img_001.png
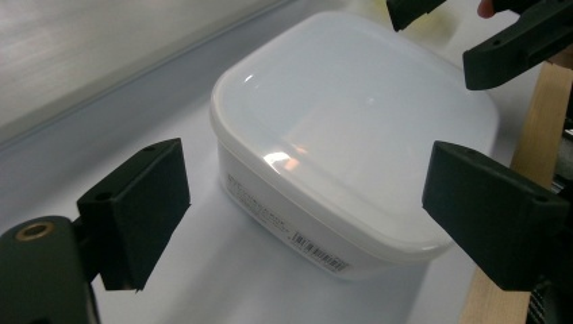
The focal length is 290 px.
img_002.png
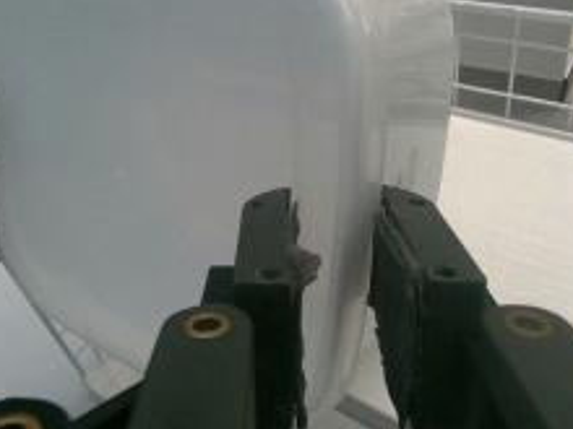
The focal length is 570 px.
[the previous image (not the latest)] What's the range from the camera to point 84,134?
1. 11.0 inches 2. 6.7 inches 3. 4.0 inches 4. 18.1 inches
2. 6.7 inches
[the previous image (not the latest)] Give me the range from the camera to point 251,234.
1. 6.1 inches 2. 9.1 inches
1. 6.1 inches
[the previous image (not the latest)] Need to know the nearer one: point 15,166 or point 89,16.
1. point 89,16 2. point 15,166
2. point 15,166
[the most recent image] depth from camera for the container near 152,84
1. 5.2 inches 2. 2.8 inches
1. 5.2 inches
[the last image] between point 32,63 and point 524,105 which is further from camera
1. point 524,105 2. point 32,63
1. point 524,105
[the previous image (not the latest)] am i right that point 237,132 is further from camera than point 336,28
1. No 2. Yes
1. No
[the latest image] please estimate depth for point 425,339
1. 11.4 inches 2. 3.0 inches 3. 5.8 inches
2. 3.0 inches
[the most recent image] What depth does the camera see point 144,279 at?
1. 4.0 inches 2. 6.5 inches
2. 6.5 inches
